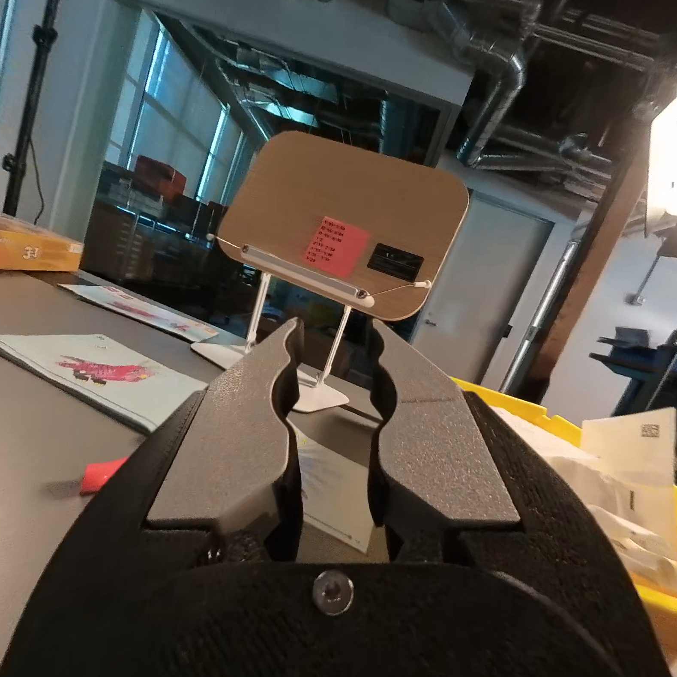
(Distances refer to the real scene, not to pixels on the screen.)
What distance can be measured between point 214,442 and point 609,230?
3.295 metres

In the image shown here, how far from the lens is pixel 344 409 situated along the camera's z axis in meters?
0.512

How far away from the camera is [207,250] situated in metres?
4.585

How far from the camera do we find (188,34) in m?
3.781

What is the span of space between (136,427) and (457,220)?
0.457 metres

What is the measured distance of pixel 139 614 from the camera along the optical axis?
4.6 cm

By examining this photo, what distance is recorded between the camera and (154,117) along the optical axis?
4.195 m

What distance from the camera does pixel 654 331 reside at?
437.1 centimetres

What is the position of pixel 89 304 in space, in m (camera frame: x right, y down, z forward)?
(-0.382, -0.049, 0.528)

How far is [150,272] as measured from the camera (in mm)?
3985

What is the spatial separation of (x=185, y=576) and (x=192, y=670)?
1.2cm

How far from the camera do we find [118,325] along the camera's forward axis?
1.624 ft

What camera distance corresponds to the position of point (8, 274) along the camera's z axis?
521 mm

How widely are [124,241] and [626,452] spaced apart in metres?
4.201

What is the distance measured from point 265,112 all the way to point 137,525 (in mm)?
5919

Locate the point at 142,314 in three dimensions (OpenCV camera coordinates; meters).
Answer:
(-0.330, -0.038, 0.580)

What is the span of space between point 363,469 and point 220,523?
30.7cm

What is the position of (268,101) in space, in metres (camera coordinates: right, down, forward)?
(-0.863, -2.869, 4.334)
